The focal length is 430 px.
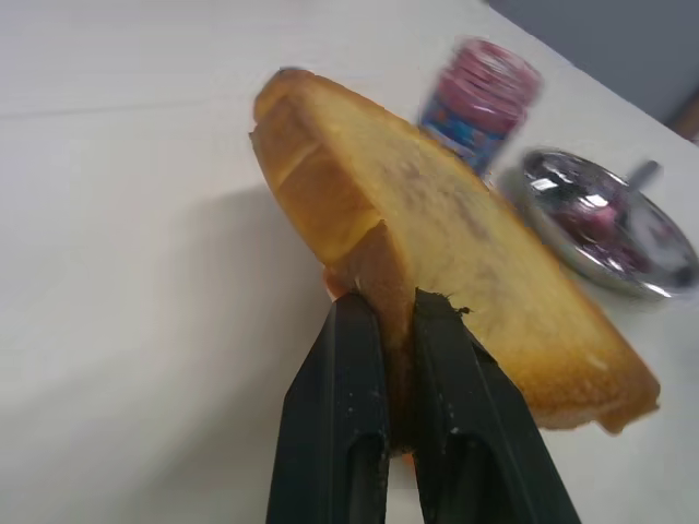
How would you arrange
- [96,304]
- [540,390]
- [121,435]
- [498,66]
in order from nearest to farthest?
1. [540,390]
2. [121,435]
3. [96,304]
4. [498,66]

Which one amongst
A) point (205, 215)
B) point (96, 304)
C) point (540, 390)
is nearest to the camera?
point (540, 390)

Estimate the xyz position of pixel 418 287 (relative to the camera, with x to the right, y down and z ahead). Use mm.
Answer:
(15, 4, 95)

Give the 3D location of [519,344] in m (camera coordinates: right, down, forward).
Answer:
(0.045, 0.020, 0.116)

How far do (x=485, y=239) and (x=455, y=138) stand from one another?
0.12m

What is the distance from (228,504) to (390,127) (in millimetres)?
135

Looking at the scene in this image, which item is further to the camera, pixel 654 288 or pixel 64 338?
pixel 654 288

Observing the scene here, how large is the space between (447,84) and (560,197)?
0.14 m

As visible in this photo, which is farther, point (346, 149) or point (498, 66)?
point (498, 66)

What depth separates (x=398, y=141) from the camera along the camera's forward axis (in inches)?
5.90

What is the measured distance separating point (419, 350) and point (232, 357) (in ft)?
0.35

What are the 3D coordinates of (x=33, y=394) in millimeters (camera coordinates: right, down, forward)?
(-96, 38, 132)

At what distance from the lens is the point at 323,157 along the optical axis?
102 millimetres

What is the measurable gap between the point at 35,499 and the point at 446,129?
0.24 meters

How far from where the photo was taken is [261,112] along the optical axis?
0.13 metres

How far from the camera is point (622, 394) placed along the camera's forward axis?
12.4 cm

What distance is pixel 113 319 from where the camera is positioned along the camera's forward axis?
0.16 meters

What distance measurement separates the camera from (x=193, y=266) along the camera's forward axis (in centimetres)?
18.2

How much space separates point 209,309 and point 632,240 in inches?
12.23

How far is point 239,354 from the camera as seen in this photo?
163 millimetres

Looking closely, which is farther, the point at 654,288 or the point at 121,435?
the point at 654,288

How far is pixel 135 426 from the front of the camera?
0.446 feet

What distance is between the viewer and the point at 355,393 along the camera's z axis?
6.2cm
